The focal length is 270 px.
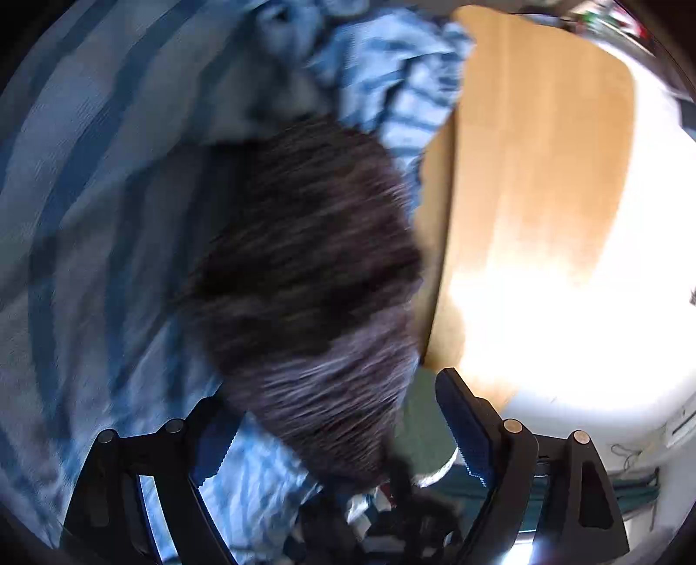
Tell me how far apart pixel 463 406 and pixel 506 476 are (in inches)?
1.52

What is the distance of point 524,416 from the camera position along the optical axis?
675 mm

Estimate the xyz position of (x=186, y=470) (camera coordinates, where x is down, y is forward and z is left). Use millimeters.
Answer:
(49, 53, 44)

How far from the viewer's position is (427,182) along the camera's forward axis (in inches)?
14.31

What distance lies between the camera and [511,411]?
0.67 m

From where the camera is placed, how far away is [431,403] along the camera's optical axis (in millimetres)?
655

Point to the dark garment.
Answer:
(313,278)

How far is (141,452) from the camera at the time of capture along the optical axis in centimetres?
5.3

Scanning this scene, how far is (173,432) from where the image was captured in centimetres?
6.6

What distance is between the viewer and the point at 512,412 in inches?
26.51

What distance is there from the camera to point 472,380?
62.2cm

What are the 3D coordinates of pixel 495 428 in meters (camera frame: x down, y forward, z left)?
(0.045, 0.071, -0.050)
